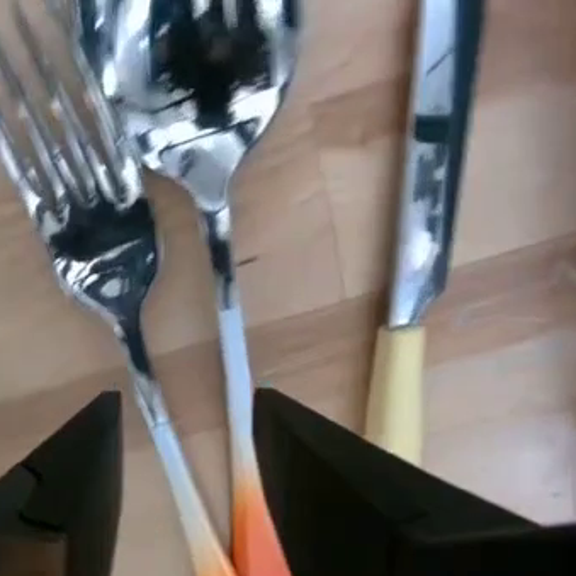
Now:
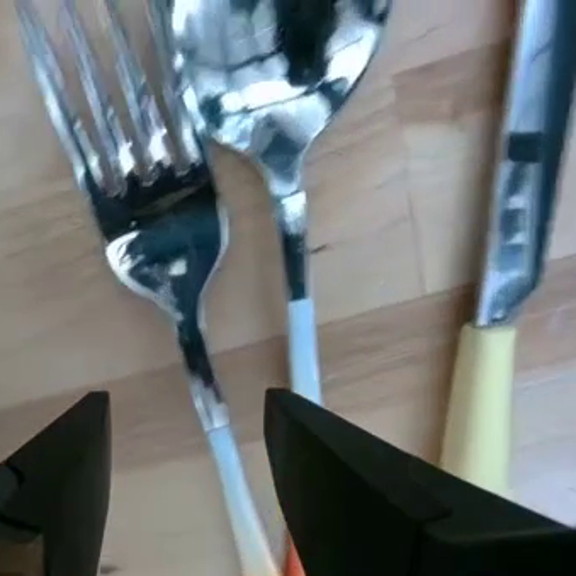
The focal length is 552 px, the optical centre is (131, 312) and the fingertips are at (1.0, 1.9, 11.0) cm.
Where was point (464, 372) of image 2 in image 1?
[381, 369]
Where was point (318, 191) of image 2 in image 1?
[245, 209]
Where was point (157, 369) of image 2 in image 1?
[104, 371]
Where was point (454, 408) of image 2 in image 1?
[373, 401]
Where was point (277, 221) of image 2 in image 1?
[207, 240]
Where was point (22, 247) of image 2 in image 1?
out of view
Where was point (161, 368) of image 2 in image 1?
[108, 369]
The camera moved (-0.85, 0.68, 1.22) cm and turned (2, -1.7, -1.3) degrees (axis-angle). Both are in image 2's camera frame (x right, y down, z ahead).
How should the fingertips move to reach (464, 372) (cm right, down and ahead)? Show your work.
In image 1: (381, 369)
Lens distortion: small
With the camera's turn undone = (381, 369) rotated by (-2, 1.7, 1.3) degrees = (401, 395)
Parallax in x = 401 - 464 = -63 px
Pixels from centre = 401 - 131 = 270 px
Depth = (focal length · move right - pixels from centre · move ahead) / parallax = (552 · (-0.85) - 270 · 1.22) / (-63) = (-469.2 - 329.4) / (-63) = -798.6 / (-63) = 12.7 cm
Right of the camera = (x - centre x) · depth / focal length = (464 - 131) · 12.7 / 552 = 7.7 cm
Down from the camera = (y - centre y) · depth / focal length = (372 - 312) · 12.7 / 552 = 1.4 cm
Offset = (right, down, depth) - fingertips = (7.7, 1.4, 12.7) - (1.0, 1.9, 11.0) = (6.7, -0.5, 1.7) cm
If I closed now, would that point be between the fingertips? no
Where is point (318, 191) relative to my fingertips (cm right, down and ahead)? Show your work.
In image 1: (245, 209)
Lens distortion: small
With the camera's turn undone = (245, 209) rotated by (-2, 1.7, 1.3) degrees = (264, 231)
Parallax in x = 264 - 318 = -54 px
Pixels from centre = 264 - 131 = 133 px
Depth = (focal length · move right - pixels from centre · move ahead) / parallax = (552 · (-0.85) - 133 · 1.22) / (-54) = (-469.2 - 162.26) / (-54) = -631.46 / (-54) = 11.7 cm
Right of the camera = (x - centre x) · depth / focal length = (318 - 131) · 11.7 / 552 = 4.0 cm
Down from the camera = (y - centre y) · depth / focal length = (191 - 312) · 11.7 / 552 = -2.6 cm
Offset = (right, down, depth) - fingertips = (4.0, -2.6, 11.7) - (1.0, 1.9, 11.0) = (3.0, -4.5, 0.7) cm
If I closed now, would that point be between the fingertips? no
